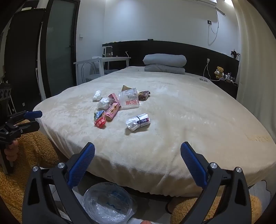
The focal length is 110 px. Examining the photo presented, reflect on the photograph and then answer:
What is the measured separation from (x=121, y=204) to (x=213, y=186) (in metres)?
0.624

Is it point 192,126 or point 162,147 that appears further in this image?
point 192,126

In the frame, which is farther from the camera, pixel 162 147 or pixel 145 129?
pixel 145 129

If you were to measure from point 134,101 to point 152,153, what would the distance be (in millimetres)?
211

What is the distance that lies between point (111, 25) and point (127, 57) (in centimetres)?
101.7

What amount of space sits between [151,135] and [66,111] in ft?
1.283

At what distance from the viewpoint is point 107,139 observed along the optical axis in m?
0.293

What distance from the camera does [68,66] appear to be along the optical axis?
1.338 m

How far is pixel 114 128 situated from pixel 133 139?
7.9cm

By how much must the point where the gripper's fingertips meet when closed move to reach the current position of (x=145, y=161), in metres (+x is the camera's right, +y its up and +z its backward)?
(0.021, -0.078, -0.109)

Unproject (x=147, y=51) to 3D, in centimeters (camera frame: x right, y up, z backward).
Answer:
(21.5, 124.8, -180.9)

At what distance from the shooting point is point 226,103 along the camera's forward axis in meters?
0.555

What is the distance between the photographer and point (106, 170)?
0.888 ft

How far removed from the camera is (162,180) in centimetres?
22.2

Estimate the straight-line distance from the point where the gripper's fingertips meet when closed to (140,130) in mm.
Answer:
195

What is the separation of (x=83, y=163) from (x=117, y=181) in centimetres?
27.4

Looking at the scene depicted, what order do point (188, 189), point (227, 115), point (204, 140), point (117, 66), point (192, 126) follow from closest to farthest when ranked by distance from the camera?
1. point (188, 189)
2. point (204, 140)
3. point (192, 126)
4. point (227, 115)
5. point (117, 66)

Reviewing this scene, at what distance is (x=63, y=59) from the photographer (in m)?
1.211

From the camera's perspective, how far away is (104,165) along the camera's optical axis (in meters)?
0.265

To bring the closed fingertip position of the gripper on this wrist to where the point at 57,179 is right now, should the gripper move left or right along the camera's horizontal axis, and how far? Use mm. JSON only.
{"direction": "left", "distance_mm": 57}

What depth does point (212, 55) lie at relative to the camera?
4.617 ft

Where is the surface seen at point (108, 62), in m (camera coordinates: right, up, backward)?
(-0.649, 1.180, -2.160)

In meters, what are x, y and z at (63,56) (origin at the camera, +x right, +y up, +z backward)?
(-1.148, 0.921, -1.188)

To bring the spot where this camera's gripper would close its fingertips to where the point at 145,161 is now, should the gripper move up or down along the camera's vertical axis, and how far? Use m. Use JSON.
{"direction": "down", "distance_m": 0.077}

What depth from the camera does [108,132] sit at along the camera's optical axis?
0.319 meters

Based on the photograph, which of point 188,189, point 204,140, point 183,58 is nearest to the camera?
point 188,189

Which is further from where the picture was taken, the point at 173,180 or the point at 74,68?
the point at 74,68
